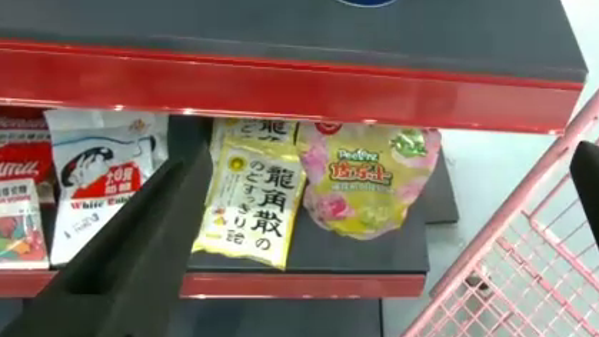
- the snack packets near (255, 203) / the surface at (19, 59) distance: 41.1 centimeters
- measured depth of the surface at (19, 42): 28.8 centimeters
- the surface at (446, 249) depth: 125.8 centimeters
